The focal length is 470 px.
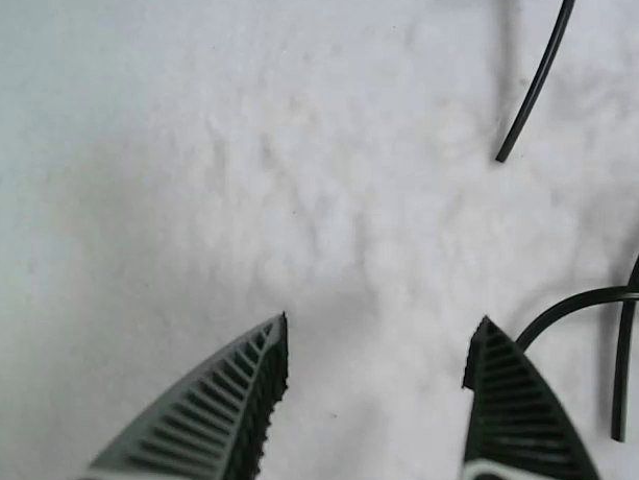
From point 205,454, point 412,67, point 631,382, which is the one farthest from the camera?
point 412,67

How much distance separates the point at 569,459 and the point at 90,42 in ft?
0.66

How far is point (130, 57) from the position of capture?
17.9cm

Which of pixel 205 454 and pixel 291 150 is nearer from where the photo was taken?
pixel 205 454

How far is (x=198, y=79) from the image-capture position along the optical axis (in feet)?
0.57

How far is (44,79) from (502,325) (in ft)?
0.62

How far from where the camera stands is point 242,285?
16.1cm

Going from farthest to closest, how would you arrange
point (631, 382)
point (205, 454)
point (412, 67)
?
point (412, 67)
point (631, 382)
point (205, 454)

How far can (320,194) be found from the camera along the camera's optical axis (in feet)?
0.53

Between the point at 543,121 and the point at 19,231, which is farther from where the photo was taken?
the point at 19,231

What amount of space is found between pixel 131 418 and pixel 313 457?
63 mm

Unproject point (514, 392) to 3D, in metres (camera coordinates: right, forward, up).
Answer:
(0.038, 0.095, -0.030)

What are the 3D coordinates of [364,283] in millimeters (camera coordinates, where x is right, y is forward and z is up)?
(15, 156, -14)

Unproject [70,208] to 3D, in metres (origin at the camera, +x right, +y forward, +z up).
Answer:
(-0.092, 0.174, 0.012)

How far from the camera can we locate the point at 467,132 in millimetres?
158

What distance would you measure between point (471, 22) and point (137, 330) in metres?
0.15

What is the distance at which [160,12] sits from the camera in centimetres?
17.9

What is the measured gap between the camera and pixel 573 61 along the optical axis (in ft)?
0.51

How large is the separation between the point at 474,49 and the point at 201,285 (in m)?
0.12

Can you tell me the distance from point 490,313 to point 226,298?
86 millimetres

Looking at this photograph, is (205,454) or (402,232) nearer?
(205,454)

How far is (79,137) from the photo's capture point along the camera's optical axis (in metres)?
0.18

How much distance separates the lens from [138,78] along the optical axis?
0.18 metres
